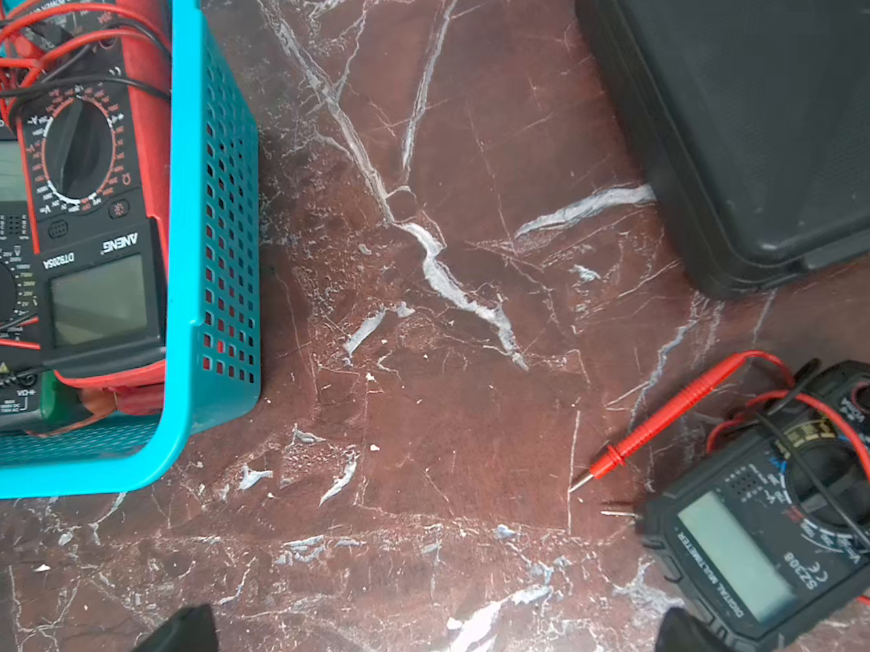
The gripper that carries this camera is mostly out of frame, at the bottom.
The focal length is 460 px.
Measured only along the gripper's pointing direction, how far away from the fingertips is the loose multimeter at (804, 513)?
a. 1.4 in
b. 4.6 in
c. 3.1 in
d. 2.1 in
c
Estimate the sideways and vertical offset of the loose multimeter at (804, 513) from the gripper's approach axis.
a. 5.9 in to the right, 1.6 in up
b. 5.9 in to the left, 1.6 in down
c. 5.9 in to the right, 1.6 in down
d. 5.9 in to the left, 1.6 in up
c
